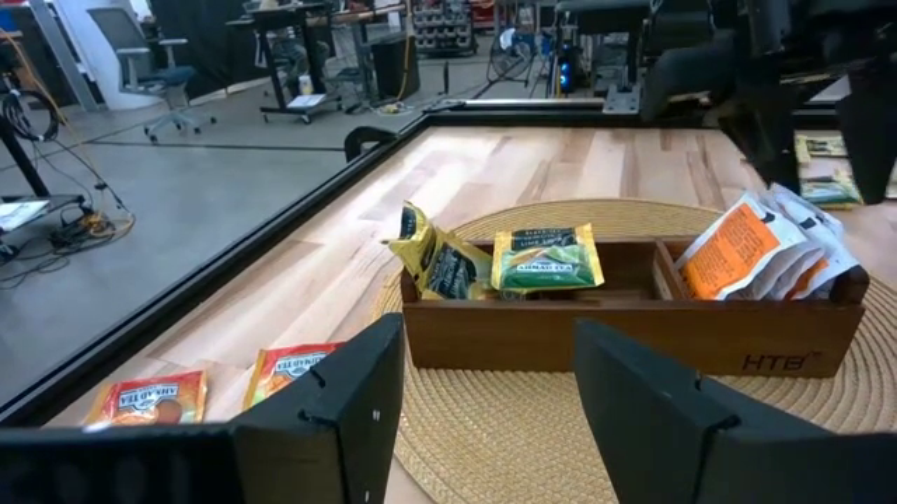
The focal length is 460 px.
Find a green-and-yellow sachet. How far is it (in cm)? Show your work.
Pixel: (544, 262)
Edges: (492, 263), (597, 255)
Apparent size = √((597 - 492)² + (263 - 255)²) = 105 px
Actual size ≈ 6.3 cm
Distance = focal length · actual size / apparent size = 460 · 6.3 / 105 = 27.6 cm
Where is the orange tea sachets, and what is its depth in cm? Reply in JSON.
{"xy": [749, 252], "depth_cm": 24.0}
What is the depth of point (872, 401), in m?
0.229
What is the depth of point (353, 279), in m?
0.374
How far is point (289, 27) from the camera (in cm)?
384.5
